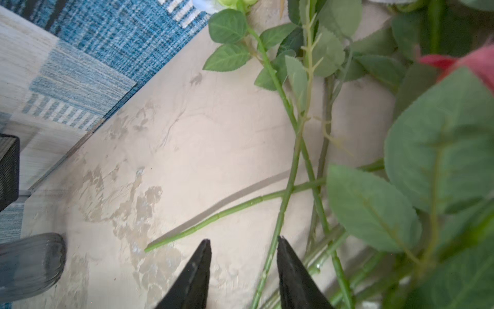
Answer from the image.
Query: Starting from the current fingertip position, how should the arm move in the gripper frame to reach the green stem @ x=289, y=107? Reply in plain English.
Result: Move 1.8 inches to the right, 1.9 inches up and 4.1 inches forward.
